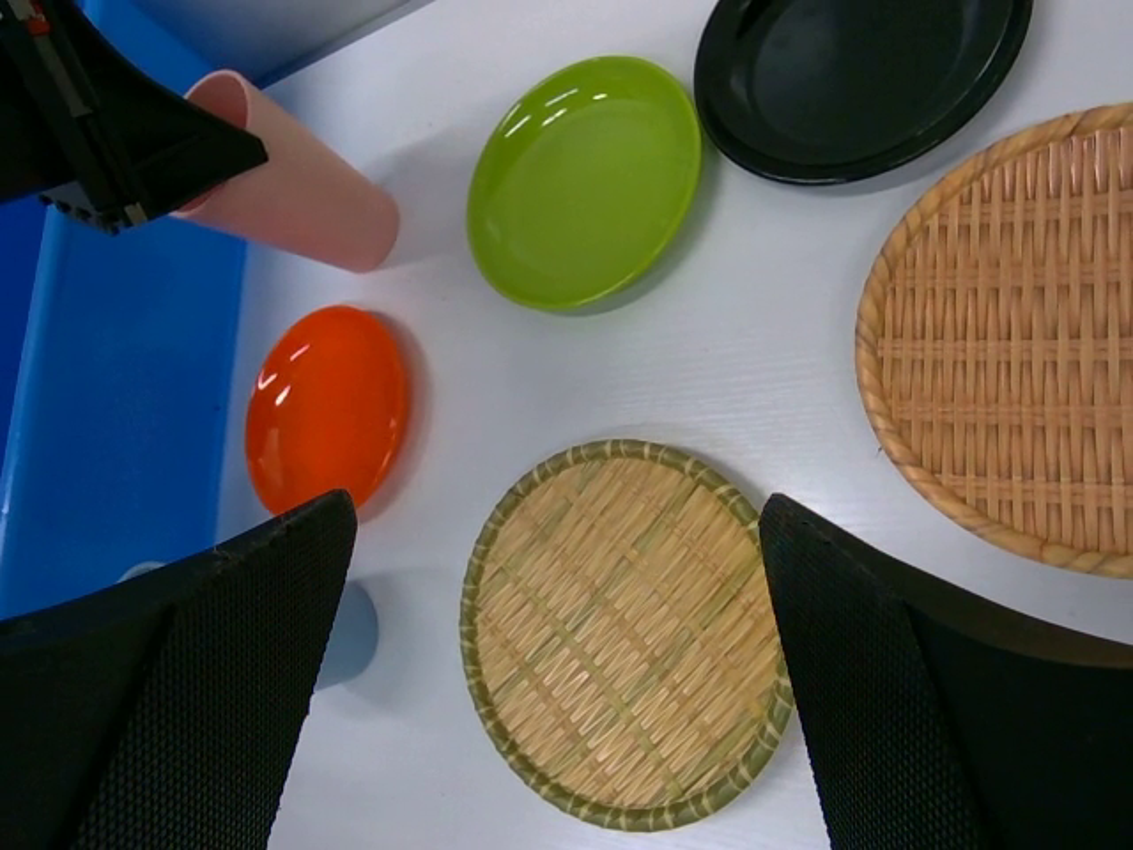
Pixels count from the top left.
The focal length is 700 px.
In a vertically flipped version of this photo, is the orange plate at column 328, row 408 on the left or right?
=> Left.
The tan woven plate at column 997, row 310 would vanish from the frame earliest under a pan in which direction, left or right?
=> Left.
